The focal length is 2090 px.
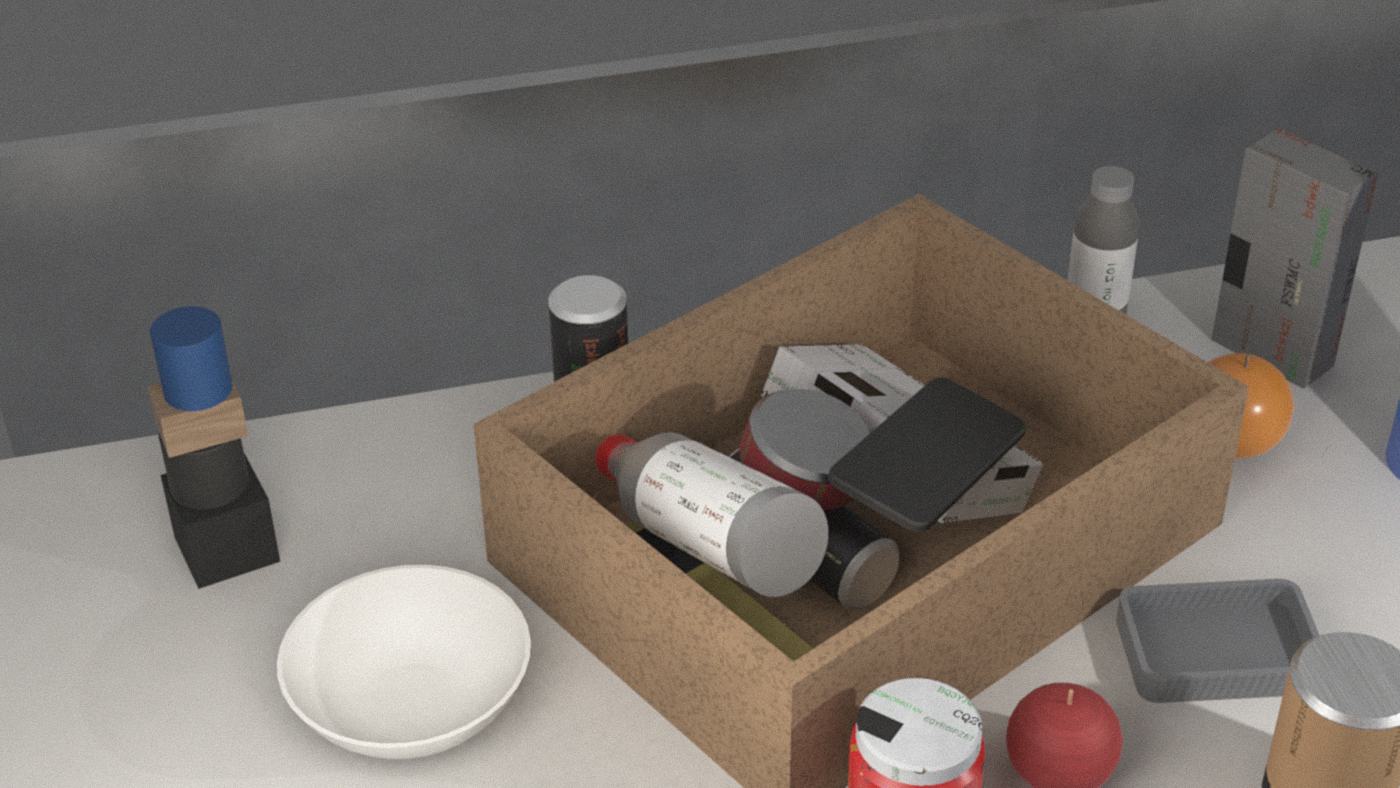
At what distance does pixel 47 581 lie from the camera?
139.4 cm

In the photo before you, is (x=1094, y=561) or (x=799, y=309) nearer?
(x=1094, y=561)

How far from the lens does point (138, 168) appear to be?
5.150ft

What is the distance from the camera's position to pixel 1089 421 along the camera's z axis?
1.468 metres

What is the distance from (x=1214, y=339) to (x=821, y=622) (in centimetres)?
43.0

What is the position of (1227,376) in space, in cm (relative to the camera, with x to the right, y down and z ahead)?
(34.3, -1.1, 135.9)

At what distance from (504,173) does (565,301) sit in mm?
276

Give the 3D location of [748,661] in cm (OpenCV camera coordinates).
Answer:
(2.7, 15.1, 117.8)

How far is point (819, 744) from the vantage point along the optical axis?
1.203 meters

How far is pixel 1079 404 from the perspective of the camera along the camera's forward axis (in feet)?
4.820

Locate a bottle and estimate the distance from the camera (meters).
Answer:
(718, 510), 1.252 meters

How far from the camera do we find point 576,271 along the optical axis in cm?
172.6

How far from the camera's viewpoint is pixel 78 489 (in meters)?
1.466

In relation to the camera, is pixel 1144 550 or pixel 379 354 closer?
pixel 1144 550

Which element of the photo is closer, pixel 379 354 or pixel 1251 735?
pixel 1251 735

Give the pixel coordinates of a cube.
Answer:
(225, 534)

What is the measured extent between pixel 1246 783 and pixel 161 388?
0.715 m

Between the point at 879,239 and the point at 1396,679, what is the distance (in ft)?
1.655

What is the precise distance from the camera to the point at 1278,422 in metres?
1.440
